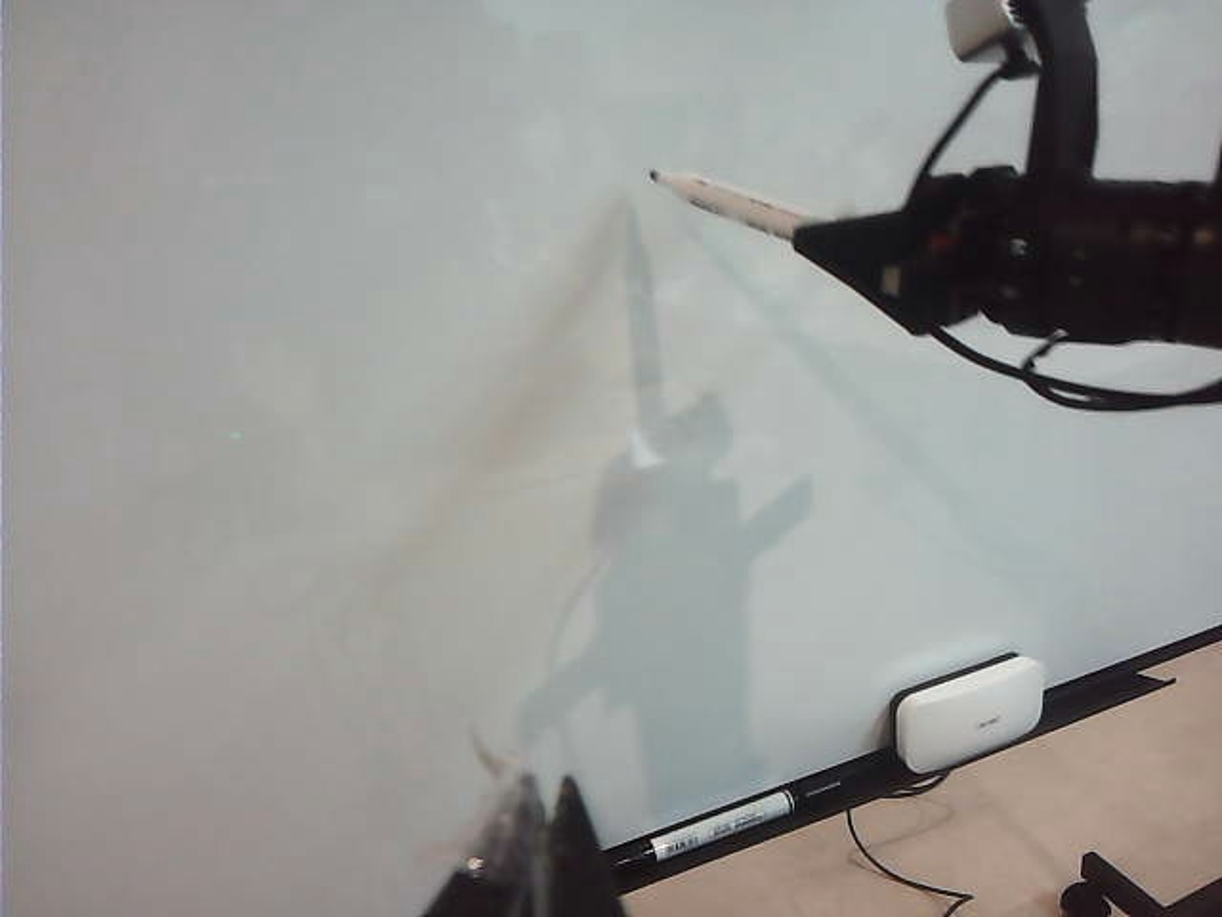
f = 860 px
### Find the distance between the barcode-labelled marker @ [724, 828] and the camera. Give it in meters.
0.604

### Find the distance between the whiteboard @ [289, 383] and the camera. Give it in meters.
0.434

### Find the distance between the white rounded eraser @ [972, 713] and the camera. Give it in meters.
0.645

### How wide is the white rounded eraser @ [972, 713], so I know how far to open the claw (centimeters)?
6.3

